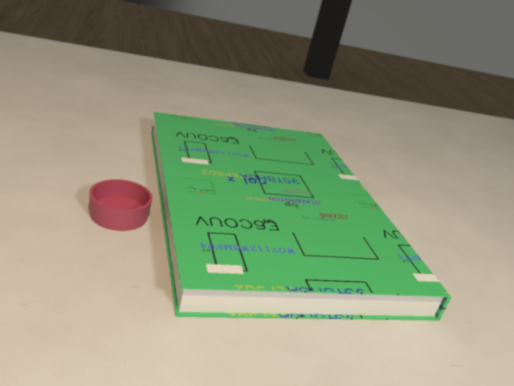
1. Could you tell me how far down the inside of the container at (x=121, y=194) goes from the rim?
0.009 metres.
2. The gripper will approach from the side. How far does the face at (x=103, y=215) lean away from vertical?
5°.
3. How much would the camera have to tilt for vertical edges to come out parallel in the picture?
27°.
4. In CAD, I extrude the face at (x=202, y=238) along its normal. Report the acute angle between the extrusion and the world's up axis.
0°.
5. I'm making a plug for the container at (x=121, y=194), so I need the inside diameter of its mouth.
0.028 metres.
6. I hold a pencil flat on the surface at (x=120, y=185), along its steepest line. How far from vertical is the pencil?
5°.
